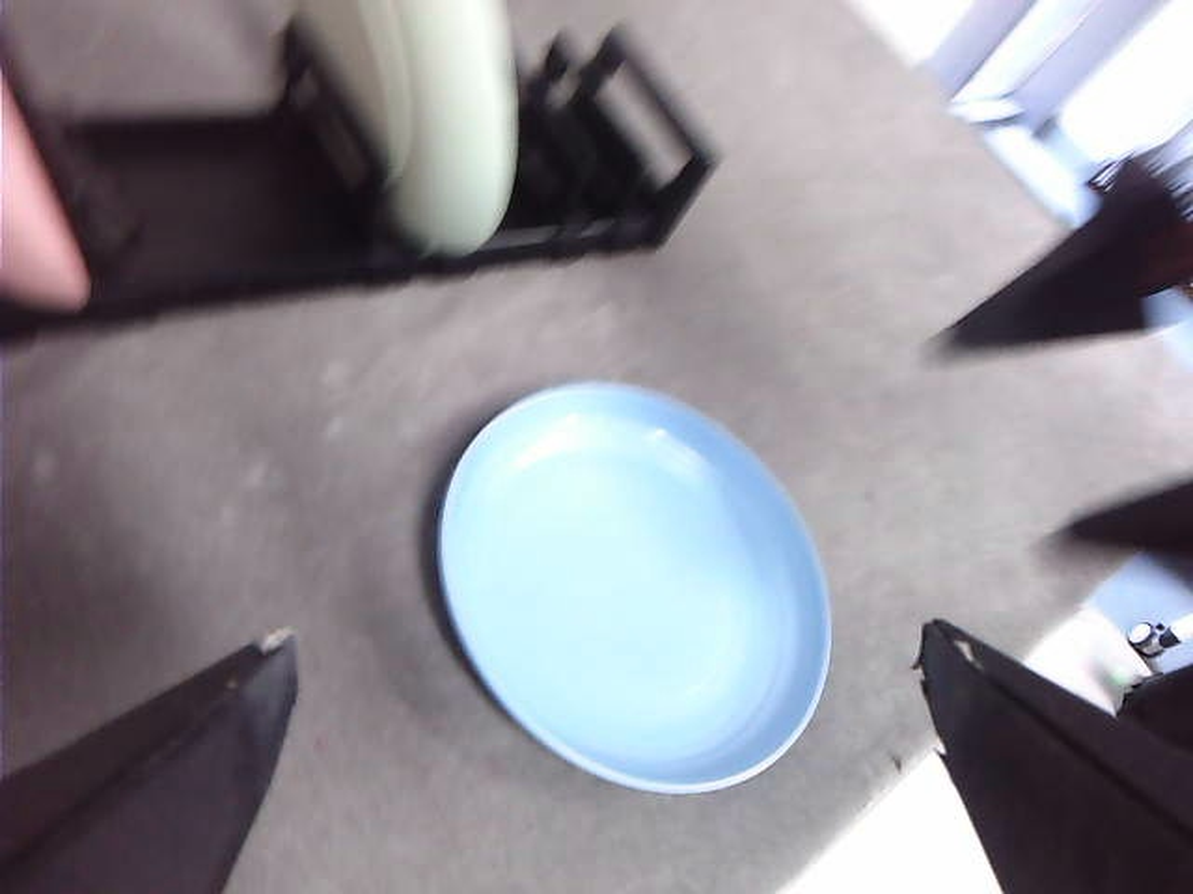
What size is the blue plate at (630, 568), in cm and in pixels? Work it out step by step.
True span: about 19.7 cm
Opposite edges: (481, 433), (791, 742)
Apparent span = sqrt((791 - 481)^2 + (742 - 433)^2) = 438 px
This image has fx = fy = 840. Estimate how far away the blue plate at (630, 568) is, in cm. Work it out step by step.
Depth = focal length * true span / apparent span = 840 * 19.7 / 438 = 37.8 cm
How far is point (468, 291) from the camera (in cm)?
47.1
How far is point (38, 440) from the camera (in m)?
0.329
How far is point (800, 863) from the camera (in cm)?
37.8
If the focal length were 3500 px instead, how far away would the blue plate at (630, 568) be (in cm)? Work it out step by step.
Depth = focal length * true span / apparent span = 3500 * 19.7 / 438 = 157.4 cm
